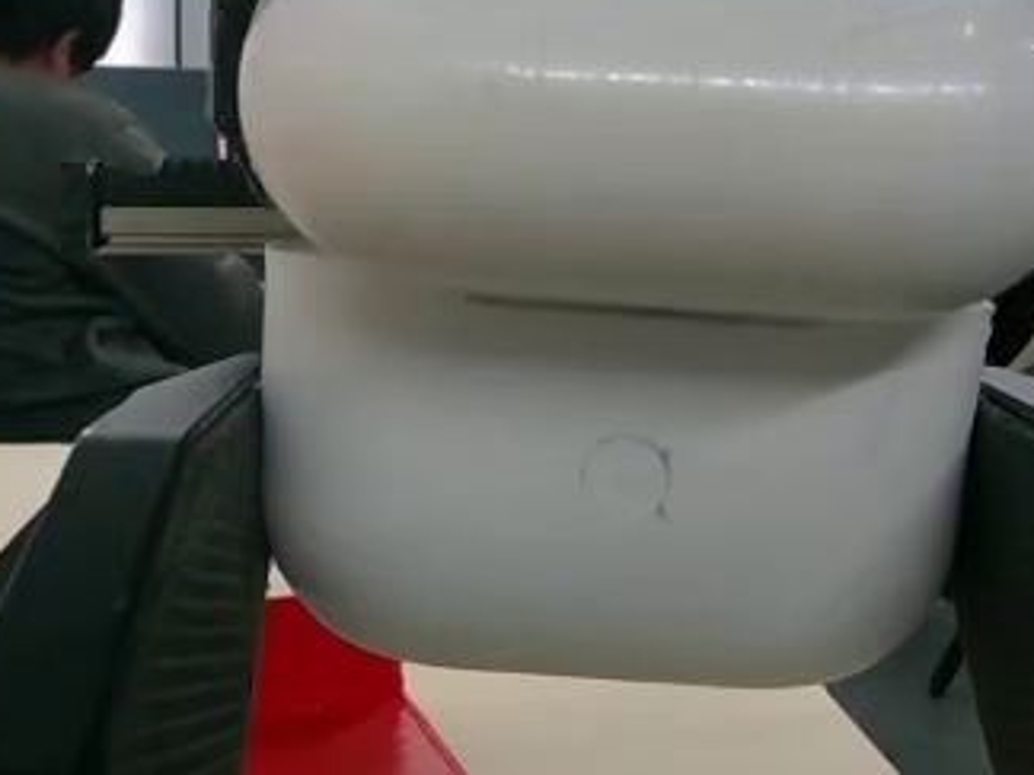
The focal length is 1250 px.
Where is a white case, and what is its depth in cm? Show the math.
Position in the image: (646, 349)
Edges: (269, 271), (980, 348)
Size in pixels = sqrt((980 - 269)^2 + (348 - 271)^2) = 715 px
Physical size ≈ 5.0 cm
Distance from the camera = focal length * physical size / size in pixels = 1250 * 5.0 / 715 = 8.7 cm
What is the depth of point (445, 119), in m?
0.072
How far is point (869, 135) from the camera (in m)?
0.071
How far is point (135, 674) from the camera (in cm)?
6.4
